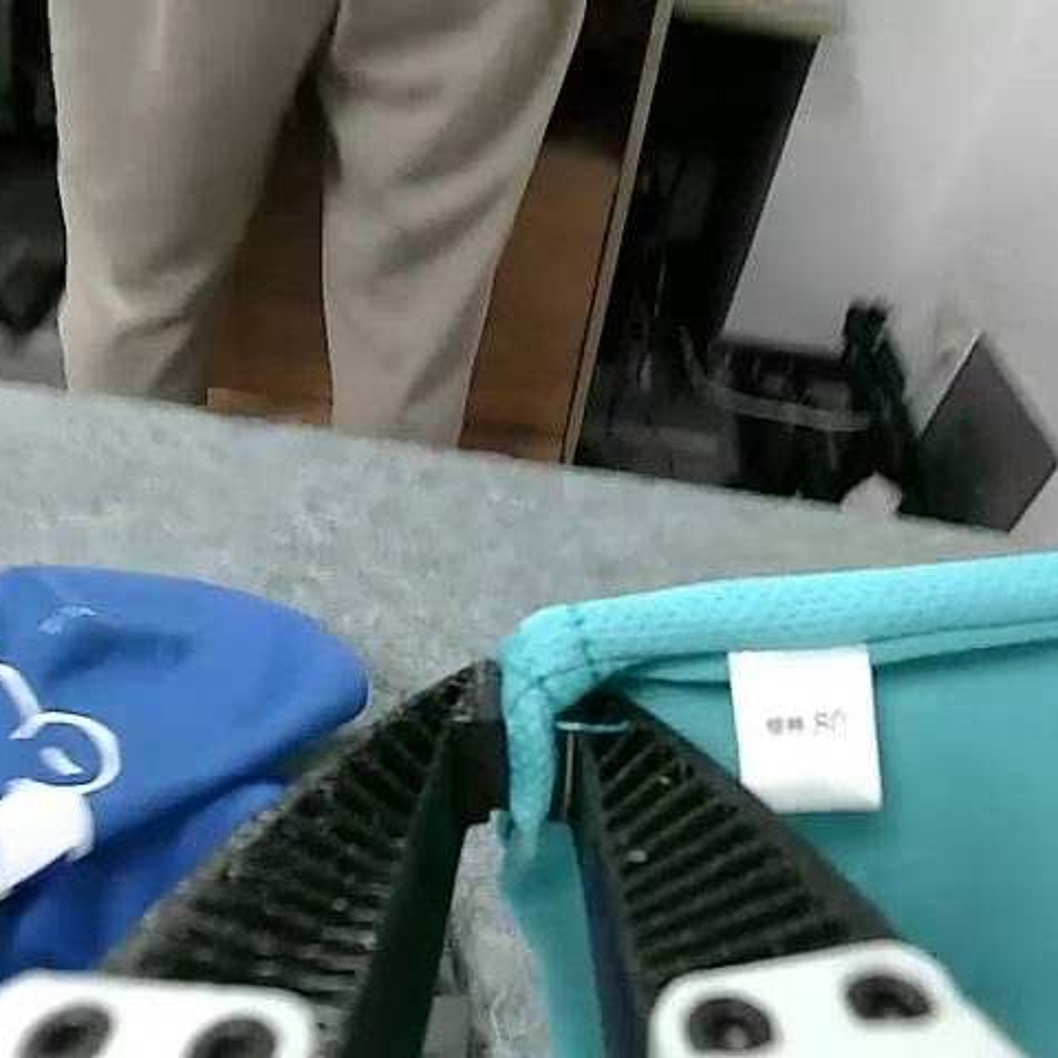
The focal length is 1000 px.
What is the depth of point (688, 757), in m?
0.107
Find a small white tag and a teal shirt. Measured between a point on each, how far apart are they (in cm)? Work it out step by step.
Small white tag: at (805, 724), depth ≈ 12.9 cm
Teal shirt: at (981, 836), depth ≈ 14.3 cm
Difference across the image ≈ 3.4 cm
Depth difference = 14.3 - 12.9 = 1.4 cm
Distance = sqrt(difference across the image^2 + depth difference^2) = sqrt(3.4^2 + 1.4^2) = 3.7 cm
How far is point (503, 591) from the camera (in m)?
0.420
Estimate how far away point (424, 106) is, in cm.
72.3
